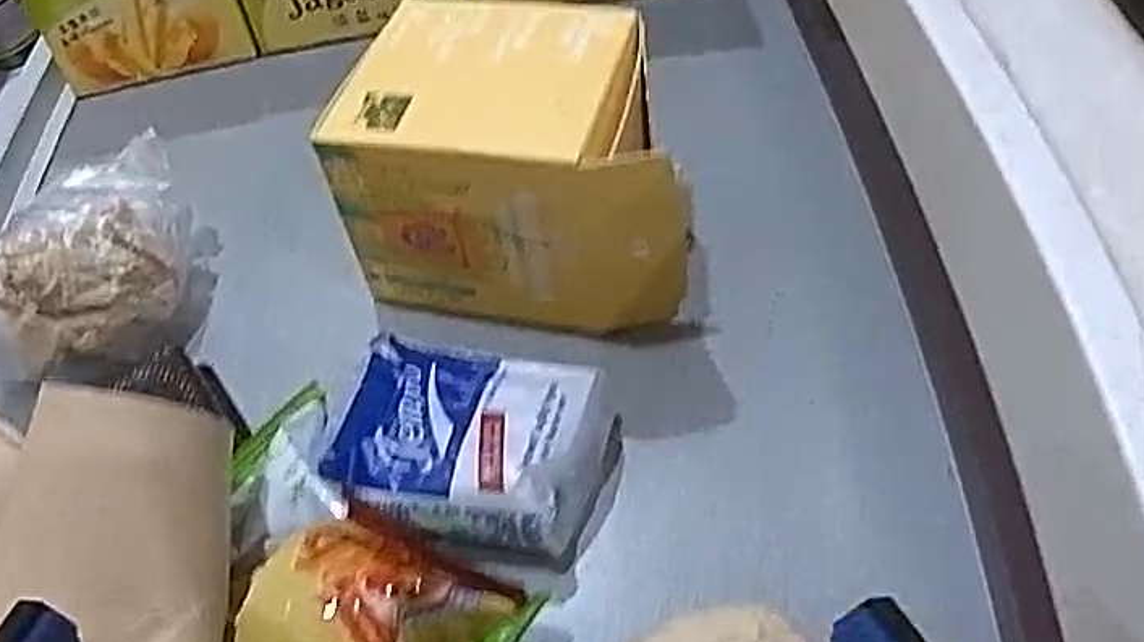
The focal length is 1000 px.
Prompt: Which side of the blue-white packet at x=479, y=445, left or right, should a spoon go if it must sit between the blue-white packet at x=479, y=445 and the bagged wad in the picture?
Response: left

Prompt: If every pixel's x is replaced by image width minus x, does the blue-white packet at x=479, y=445 then sit to the left or right of the bagged wad?
Response: left

